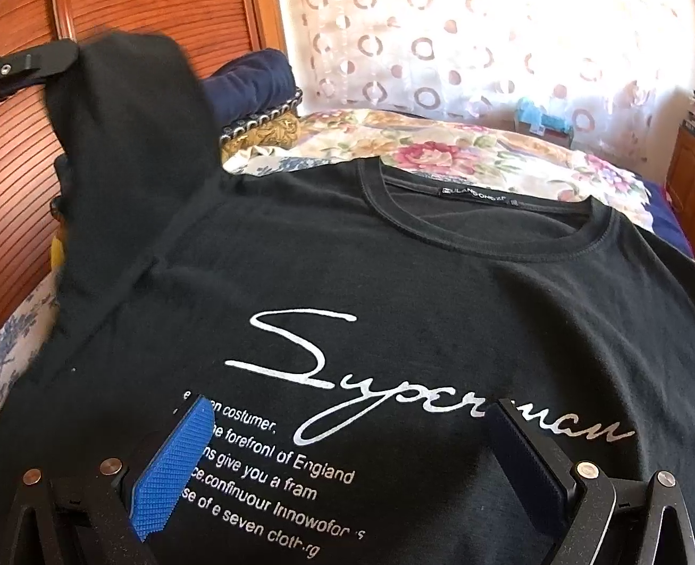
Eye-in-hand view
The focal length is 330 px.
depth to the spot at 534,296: 15.2 centimetres
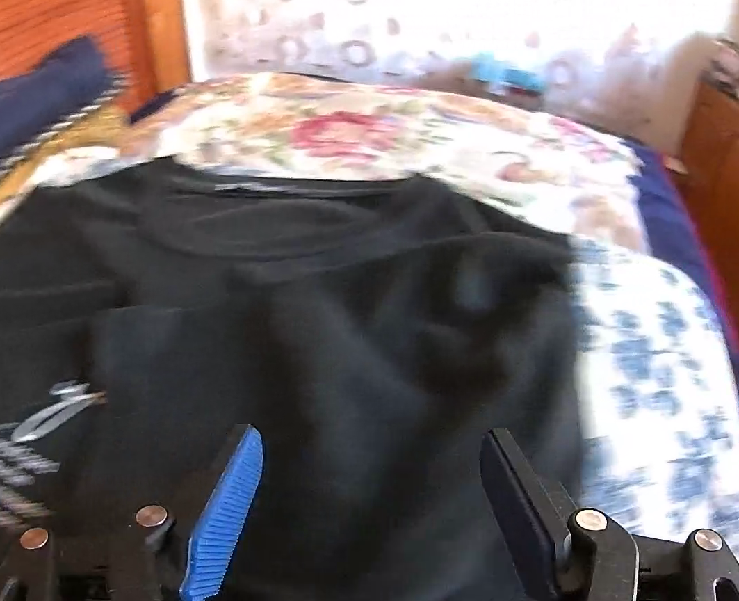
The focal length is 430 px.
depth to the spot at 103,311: 19.5 centimetres
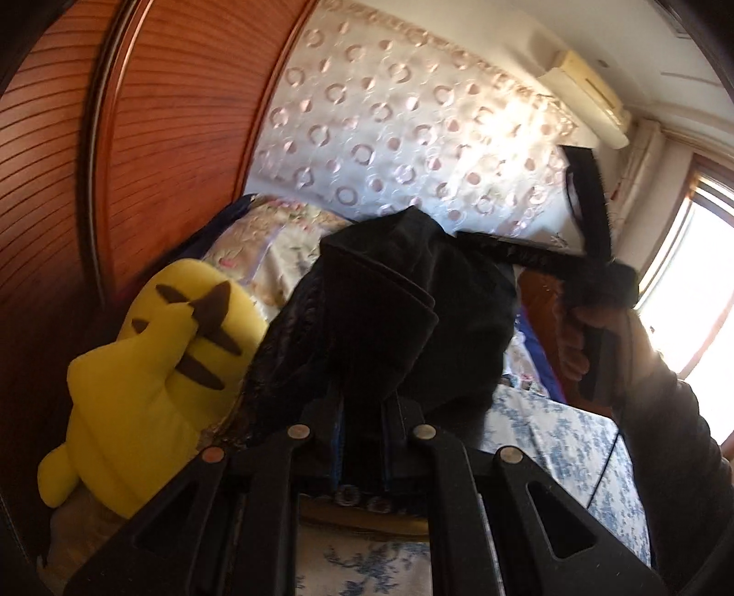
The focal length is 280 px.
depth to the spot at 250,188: 180.3 centimetres
